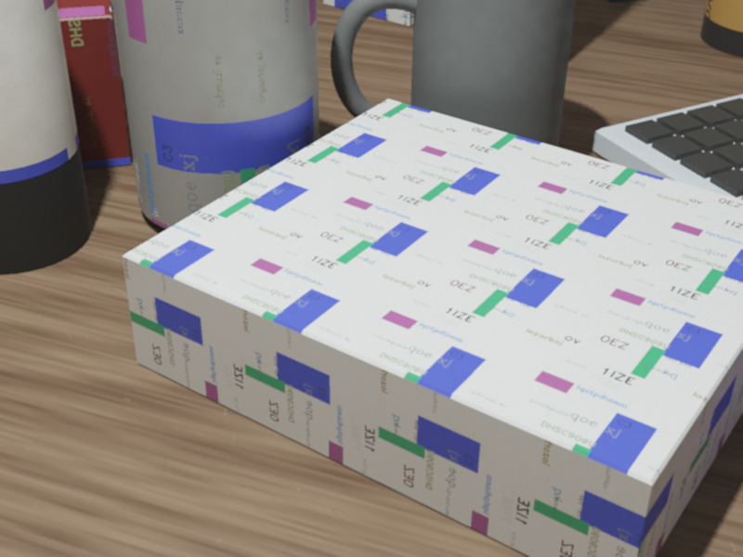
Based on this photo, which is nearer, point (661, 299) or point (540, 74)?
point (661, 299)

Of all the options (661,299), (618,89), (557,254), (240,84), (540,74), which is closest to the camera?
(661,299)

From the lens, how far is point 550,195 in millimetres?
379

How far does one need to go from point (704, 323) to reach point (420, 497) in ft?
0.325

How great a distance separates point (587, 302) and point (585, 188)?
74 mm

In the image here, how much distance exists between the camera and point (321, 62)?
60.3 cm

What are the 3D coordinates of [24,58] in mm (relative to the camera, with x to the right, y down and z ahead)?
(-124, -79, 375)

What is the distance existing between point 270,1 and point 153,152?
0.079 meters

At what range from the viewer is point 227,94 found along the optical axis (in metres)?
0.394

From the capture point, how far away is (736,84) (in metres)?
0.584

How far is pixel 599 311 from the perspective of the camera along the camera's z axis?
1.044 ft

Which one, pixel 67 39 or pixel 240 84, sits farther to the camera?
pixel 67 39

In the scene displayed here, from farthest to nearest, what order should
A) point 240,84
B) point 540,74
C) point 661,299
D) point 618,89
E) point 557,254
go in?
point 618,89 → point 540,74 → point 240,84 → point 557,254 → point 661,299

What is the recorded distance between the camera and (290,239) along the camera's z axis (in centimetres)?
35.1

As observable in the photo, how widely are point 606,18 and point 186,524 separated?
1.584ft

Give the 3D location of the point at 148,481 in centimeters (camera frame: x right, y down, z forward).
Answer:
(-6.8, 6.2, 31.9)

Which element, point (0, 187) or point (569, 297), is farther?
point (0, 187)

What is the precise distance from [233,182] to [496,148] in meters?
0.104

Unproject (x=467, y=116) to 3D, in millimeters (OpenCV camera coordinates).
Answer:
(41, -69, 450)

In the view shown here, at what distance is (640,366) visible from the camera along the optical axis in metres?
0.296

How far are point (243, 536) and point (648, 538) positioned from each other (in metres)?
0.112

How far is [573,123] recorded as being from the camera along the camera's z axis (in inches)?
21.16

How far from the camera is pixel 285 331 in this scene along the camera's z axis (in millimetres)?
312
